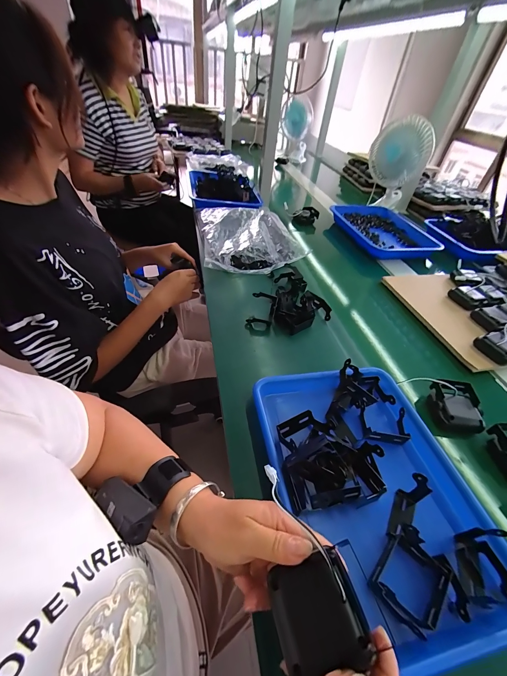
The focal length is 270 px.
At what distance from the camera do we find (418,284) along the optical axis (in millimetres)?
761

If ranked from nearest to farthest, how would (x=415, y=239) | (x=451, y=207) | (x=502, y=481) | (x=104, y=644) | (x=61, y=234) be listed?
1. (x=104, y=644)
2. (x=502, y=481)
3. (x=61, y=234)
4. (x=415, y=239)
5. (x=451, y=207)

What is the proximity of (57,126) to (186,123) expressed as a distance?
2.180 meters

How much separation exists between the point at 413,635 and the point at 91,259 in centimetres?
77.3

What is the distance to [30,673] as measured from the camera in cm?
15.0

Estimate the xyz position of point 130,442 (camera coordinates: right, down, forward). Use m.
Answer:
(-0.144, 0.122, 0.321)

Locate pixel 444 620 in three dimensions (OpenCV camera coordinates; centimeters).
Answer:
(19.5, 28.9, 28.1)

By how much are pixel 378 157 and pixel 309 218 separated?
359 mm

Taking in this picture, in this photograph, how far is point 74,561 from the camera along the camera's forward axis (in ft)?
0.611

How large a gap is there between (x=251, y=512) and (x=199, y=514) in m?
0.052

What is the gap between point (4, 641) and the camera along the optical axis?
5.68 inches

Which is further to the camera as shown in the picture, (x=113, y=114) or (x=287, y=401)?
(x=113, y=114)

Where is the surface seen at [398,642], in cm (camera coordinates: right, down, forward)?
(14.0, 29.3, 26.5)

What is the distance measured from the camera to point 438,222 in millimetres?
1056

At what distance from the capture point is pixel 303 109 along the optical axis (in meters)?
1.550

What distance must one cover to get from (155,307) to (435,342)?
25.47 inches

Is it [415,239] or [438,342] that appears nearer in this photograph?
[438,342]

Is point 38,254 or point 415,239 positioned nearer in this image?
point 38,254

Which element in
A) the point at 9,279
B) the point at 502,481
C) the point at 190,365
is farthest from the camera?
the point at 190,365

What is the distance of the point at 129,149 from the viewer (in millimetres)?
1325

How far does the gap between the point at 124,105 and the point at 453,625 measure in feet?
6.067

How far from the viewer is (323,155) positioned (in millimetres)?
1968

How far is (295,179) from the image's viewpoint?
190.9 cm
